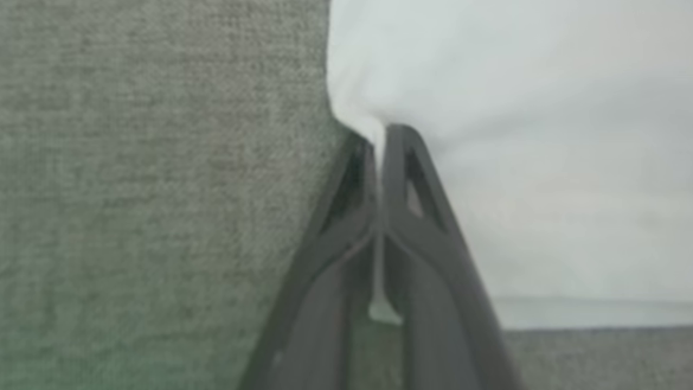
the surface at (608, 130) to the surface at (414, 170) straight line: 38 millimetres
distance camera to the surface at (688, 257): 101 millimetres
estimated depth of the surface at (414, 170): 90 millimetres
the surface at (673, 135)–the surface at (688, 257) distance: 22 millimetres
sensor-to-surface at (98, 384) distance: 89 millimetres
